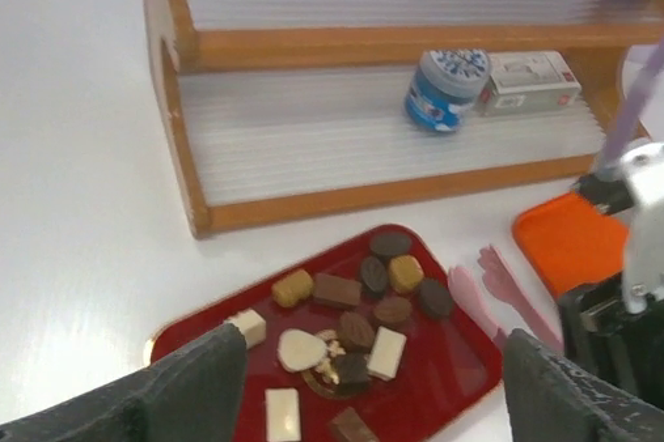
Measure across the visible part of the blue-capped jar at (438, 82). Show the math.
True size: about 6.1 cm
Edge pixels: (416, 74), (477, 98)
Size in the image = sqrt((477 - 416)^2 + (98 - 74)^2) = 66 px
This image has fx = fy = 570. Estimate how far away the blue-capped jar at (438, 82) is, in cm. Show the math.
Depth = focal length * true size / size in the image = 570 * 6.1 / 66 = 52.7 cm
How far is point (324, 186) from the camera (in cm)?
50.6
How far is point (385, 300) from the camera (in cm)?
46.3
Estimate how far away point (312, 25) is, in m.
0.383
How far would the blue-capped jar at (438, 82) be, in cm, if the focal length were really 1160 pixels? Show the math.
Depth = focal length * true size / size in the image = 1160 * 6.1 / 66 = 107.2 cm
